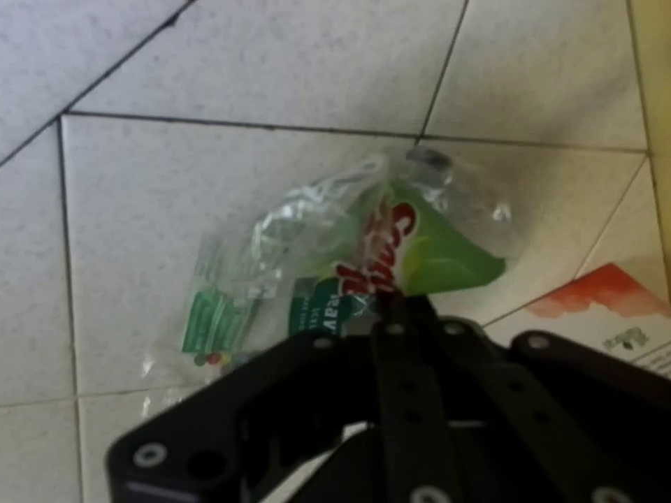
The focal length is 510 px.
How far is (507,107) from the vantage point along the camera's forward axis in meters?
0.17

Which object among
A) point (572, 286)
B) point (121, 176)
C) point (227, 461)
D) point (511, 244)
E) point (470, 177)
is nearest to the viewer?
point (227, 461)

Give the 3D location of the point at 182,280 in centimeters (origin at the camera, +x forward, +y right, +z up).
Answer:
(16.8, -5.1, -1.0)

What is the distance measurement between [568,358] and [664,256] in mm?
171

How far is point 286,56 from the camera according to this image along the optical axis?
140 millimetres

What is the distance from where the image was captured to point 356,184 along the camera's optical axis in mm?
161

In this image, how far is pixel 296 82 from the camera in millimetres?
145

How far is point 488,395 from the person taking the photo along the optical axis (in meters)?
0.10

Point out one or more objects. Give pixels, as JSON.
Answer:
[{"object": "clear plastic wrapper", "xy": [440, 255]}]

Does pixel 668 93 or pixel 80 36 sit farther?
pixel 668 93

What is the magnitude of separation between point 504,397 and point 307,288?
0.266 feet

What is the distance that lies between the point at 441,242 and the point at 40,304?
125 mm

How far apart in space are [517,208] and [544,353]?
3.79 inches

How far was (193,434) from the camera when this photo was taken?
88 mm

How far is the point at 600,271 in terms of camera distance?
24.2 centimetres

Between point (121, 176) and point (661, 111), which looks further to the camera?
point (661, 111)

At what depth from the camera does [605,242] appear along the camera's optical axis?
0.23m

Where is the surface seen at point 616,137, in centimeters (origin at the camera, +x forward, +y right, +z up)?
(20.1, 10.5, 4.3)
